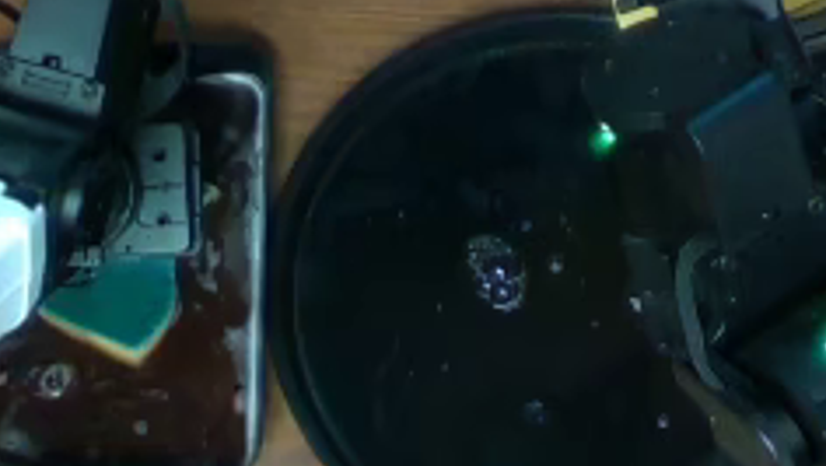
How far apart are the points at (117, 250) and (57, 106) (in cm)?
13.8
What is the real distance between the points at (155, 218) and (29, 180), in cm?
19.8
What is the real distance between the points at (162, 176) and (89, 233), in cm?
15.0
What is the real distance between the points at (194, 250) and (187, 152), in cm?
5.2
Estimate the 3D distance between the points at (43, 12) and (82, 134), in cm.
7.3
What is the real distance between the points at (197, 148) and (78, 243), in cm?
19.4
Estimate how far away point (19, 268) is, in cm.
58.1
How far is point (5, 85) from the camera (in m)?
0.66
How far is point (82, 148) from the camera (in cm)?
61.8
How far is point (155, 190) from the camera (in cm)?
78.4
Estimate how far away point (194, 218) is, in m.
0.80
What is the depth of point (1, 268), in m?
0.57
